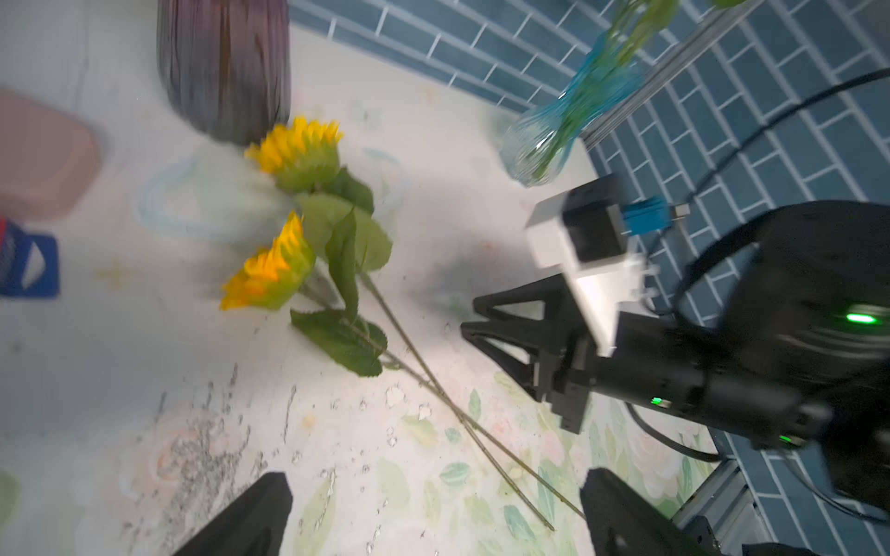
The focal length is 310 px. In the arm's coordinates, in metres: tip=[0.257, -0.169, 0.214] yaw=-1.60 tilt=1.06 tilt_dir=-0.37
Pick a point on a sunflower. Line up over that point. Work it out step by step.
Sunflower: pixel (270, 279)
Where the gripper would land: (309, 478)
Error right in the picture ≈ -0.060 m
Error up in the picture ≈ 0.110 m
Picture right, in the arm's axes = (cos(yaw), sin(yaw)) = (cos(-1.60), sin(-1.60)) = (-0.029, -1.000)
Picture up, in the arm's axes = (-sin(yaw), cos(yaw)) = (1.000, -0.029)
Move = error right · picture right + error up · picture up = -0.060 · (-0.029, -1.000) + 0.110 · (1.000, -0.029) = (0.112, 0.057) m
New position = tip + move = (0.257, -0.169) + (0.112, 0.057) = (0.369, -0.112) m
Length of the move = √(0.112² + 0.057²) = 0.126 m
Lined up before the move (within 0.02 m)? 0.126 ≥ 0.02, so no
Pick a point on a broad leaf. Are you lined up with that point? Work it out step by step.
Broad leaf: pixel (326, 329)
Where the gripper would land: (309, 478)
Error right in the picture ≈ -0.010 m, after correcting for the viewing angle (in raw pixels, the point is right of the landing spot)
Error up in the picture ≈ 0.107 m
Picture right, in the arm's axes = (cos(yaw), sin(yaw)) = (cos(-1.60), sin(-1.60)) = (-0.029, -1.000)
Picture up, in the arm's axes = (-sin(yaw), cos(yaw)) = (1.000, -0.029)
Move = error right · picture right + error up · picture up = -0.010 · (-0.029, -1.000) + 0.107 · (1.000, -0.029) = (0.107, 0.007) m
New position = tip + move = (0.257, -0.169) + (0.107, 0.007) = (0.364, -0.162) m
Length of the move = √(0.107² + 0.007²) = 0.107 m
Lined up (within 0.02 m)? 0.107 ≥ 0.02, so no
